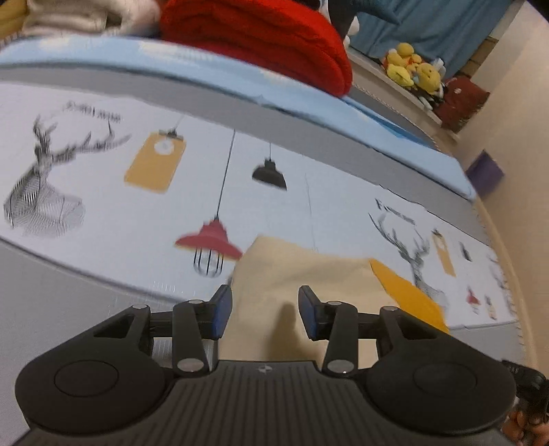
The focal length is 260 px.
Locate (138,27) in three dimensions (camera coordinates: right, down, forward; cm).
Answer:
(-33.1, -51.7, 43.8)

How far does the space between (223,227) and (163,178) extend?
0.339 ft

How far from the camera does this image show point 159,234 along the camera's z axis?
0.261 meters

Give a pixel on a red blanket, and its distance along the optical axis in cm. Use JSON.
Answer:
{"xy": [261, 38], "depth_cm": 51.1}

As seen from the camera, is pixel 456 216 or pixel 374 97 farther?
pixel 374 97

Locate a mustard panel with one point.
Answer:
(408,297)

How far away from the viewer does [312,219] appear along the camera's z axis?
0.375 m

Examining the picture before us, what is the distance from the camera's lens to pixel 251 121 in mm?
474

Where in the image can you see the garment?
(302,281)

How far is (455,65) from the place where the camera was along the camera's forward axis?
1.259 metres

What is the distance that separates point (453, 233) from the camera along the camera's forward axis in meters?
0.605

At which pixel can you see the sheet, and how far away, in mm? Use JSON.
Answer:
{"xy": [103, 213], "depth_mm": 244}

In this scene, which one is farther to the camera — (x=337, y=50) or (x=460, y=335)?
(x=337, y=50)

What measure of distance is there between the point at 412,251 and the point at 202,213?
1.310ft

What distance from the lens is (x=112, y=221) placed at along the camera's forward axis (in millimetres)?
244

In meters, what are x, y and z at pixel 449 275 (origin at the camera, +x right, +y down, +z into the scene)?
(0.413, 0.104, 0.466)

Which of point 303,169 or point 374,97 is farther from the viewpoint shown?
point 374,97

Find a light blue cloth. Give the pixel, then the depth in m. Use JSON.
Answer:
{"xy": [206, 69], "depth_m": 0.496}

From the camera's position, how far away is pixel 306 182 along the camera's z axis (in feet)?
1.397

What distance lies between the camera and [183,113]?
407 millimetres

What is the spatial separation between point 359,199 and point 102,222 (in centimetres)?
42.5

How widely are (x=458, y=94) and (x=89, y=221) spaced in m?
1.706
